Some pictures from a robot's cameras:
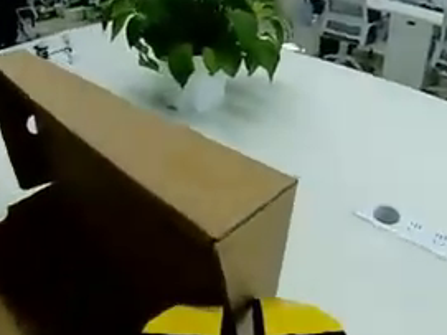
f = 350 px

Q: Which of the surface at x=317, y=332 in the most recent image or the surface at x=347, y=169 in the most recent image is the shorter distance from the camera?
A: The surface at x=317, y=332 in the most recent image
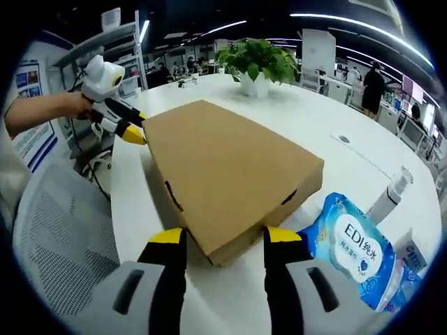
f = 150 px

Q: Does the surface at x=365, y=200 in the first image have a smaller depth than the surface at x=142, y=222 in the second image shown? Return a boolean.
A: False
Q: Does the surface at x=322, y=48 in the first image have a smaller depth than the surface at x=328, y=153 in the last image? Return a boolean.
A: False
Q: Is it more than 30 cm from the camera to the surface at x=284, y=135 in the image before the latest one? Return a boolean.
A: True
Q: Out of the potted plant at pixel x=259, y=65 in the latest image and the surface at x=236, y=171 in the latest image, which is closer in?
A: The surface at x=236, y=171 in the latest image
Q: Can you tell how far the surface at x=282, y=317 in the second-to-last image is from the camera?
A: 10.0 cm
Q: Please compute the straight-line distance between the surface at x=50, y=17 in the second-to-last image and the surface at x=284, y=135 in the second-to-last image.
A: 590.5 cm
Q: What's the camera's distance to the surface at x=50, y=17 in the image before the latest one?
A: 501.5 cm
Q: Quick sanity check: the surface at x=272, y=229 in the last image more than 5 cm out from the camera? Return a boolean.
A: True
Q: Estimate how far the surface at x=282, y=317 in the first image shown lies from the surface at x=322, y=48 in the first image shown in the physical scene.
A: 378.6 cm
